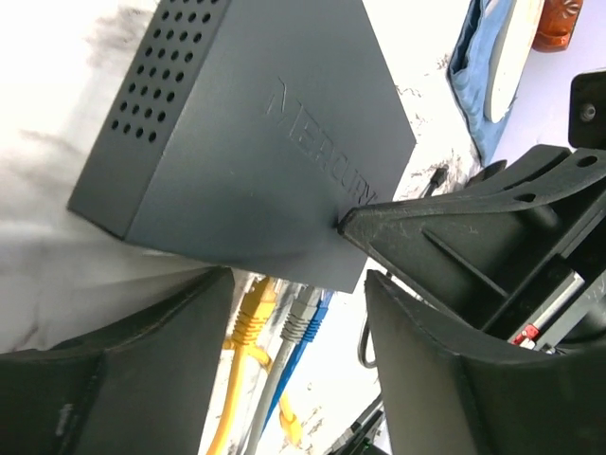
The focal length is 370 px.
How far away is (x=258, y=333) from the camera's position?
0.147 meters

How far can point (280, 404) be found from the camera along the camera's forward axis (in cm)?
23.2

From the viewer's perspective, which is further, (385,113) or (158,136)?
(385,113)

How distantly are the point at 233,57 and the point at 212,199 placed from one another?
0.035 meters

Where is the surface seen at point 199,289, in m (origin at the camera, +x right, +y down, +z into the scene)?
(-0.035, 0.019, 0.123)

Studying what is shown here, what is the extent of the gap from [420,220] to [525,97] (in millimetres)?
650

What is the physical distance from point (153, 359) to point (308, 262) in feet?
0.260

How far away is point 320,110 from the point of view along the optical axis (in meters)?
0.125

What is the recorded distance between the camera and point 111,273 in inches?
4.26

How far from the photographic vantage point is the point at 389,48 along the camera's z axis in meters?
0.208

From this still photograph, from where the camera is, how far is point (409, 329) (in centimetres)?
8.6

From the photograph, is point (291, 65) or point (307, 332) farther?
point (307, 332)

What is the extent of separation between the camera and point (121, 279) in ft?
0.367

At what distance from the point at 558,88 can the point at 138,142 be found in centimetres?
76.4

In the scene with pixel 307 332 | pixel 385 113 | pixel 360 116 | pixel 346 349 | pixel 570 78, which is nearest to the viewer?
pixel 360 116

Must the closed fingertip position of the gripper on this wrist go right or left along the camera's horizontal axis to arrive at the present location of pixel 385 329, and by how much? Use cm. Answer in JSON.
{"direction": "right", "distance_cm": 3.0}

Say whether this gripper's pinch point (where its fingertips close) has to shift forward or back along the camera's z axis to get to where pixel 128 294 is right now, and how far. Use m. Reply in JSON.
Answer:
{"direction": "back", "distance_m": 0.033}

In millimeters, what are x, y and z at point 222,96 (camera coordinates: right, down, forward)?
(-20, -33, 89)

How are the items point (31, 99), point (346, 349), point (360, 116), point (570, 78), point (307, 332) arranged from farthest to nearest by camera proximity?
point (570, 78) > point (346, 349) > point (307, 332) > point (360, 116) > point (31, 99)

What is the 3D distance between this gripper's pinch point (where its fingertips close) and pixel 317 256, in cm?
1.8

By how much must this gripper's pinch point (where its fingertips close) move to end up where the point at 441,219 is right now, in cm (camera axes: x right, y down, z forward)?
(6.6, -2.4, 1.3)

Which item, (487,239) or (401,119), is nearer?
(487,239)

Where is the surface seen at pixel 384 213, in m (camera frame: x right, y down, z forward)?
(0.034, -0.008, 0.158)

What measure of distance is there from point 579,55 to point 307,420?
2.375 feet

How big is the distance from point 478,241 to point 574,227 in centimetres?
3.9

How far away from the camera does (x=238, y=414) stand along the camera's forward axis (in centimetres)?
20.3

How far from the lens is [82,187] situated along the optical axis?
9.0 cm
